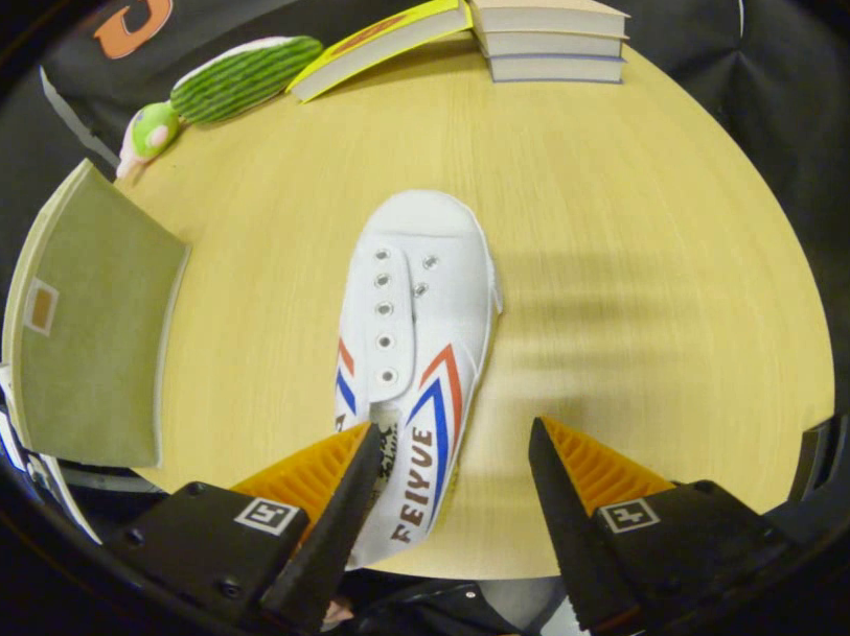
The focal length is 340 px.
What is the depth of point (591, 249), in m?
0.22
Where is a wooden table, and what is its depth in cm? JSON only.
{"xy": [635, 259], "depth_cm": 21.1}
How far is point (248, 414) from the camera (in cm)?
21.3
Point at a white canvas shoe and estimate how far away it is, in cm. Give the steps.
Location: (417, 332)
Endpoints: (336, 368), (476, 393)
Size in the image = sqrt((476 - 336)^2 + (393 - 368)^2) = 142 px
True size ≈ 7.1 cm
Distance from the camera = focal length * true size / size in the image = 340 * 7.1 / 142 = 17.0 cm
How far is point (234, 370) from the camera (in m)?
0.23
